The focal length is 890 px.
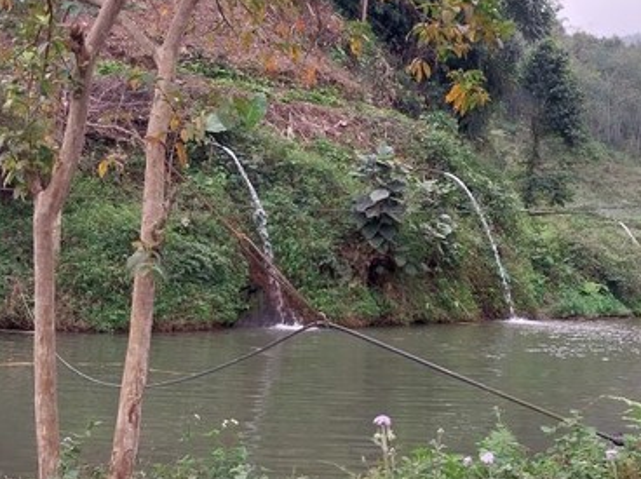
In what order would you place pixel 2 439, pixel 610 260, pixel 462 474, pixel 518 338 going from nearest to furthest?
pixel 462 474 → pixel 2 439 → pixel 518 338 → pixel 610 260

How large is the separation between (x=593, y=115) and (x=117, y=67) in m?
32.6

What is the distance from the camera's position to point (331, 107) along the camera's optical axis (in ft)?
67.0

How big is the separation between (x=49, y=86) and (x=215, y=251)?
33.9 feet

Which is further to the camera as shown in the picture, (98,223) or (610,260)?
(610,260)

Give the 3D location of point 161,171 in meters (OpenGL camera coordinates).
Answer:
(-0.76, 0.33, -4.42)

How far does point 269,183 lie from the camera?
660 inches

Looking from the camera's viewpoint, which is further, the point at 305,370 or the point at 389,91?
the point at 389,91

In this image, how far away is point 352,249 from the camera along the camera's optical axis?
16.4m

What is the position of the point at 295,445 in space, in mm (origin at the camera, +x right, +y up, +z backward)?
(-184, -1545, -6693)

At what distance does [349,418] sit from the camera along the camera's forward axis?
299 inches

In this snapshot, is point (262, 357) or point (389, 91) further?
point (389, 91)

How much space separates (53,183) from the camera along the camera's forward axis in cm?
449

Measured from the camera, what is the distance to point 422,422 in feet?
24.8

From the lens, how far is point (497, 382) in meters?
9.71

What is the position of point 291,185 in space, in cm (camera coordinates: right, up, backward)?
(-51, 100, -1682)

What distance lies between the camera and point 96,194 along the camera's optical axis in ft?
50.3

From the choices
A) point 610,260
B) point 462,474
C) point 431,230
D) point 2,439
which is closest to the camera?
point 462,474

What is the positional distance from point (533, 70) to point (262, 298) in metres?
14.9

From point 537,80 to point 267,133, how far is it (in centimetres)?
1209

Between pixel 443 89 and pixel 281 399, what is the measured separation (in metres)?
18.7

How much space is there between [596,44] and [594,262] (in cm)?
3377

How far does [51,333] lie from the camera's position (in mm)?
4549
